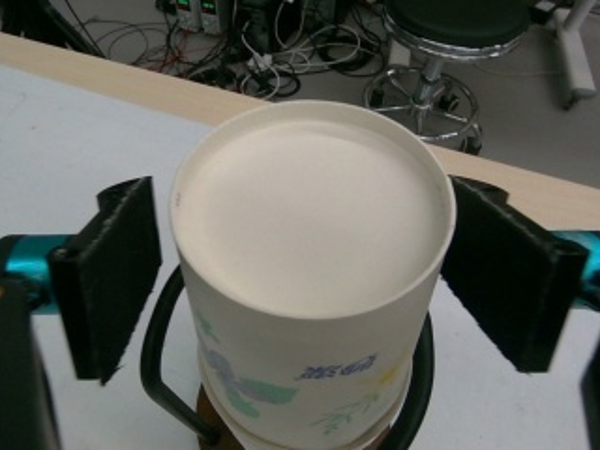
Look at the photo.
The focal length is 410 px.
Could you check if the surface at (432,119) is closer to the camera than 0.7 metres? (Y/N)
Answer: N.
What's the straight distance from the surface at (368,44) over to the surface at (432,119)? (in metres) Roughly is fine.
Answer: About 0.51 metres.
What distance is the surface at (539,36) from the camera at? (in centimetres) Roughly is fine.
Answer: 166 centimetres, roughly.
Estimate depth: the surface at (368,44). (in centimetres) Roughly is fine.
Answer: That's 165 centimetres.
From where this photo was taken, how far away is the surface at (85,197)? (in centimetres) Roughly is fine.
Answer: I'd estimate 32 centimetres.
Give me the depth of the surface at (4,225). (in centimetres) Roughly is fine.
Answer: 30 centimetres or so.
